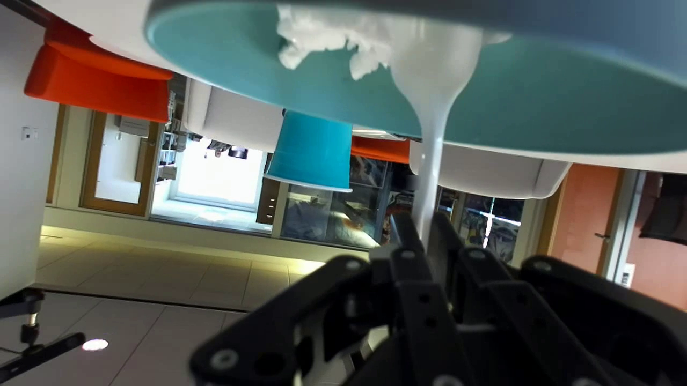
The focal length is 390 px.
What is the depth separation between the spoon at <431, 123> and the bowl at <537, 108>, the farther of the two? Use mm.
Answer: Approximately 32 mm
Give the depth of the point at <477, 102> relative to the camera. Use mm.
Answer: Approximately 201 mm
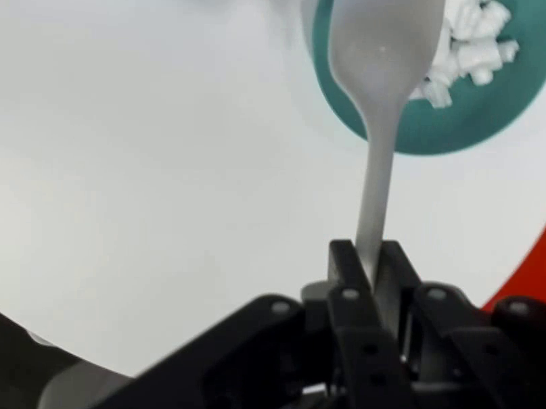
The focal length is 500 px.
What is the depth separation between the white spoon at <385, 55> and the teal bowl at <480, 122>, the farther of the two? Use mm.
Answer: Approximately 234 mm
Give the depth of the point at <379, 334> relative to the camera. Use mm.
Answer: Approximately 102 mm
